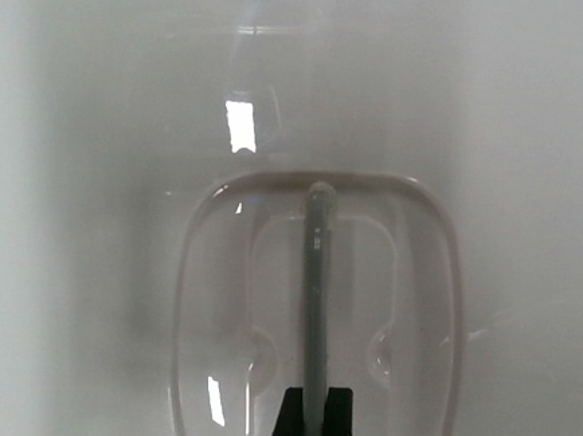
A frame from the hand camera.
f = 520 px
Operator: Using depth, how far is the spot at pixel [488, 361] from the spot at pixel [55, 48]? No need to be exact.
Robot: Around 18 cm.
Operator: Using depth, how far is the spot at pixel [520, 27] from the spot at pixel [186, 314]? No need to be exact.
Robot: Around 15 cm.
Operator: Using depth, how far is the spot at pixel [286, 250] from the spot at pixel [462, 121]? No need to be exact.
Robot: Around 8 cm.
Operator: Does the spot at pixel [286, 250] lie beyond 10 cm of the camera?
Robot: Yes.
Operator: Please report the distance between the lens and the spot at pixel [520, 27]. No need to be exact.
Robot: Around 17 cm.
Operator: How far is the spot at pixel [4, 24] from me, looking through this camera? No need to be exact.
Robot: Around 16 cm.
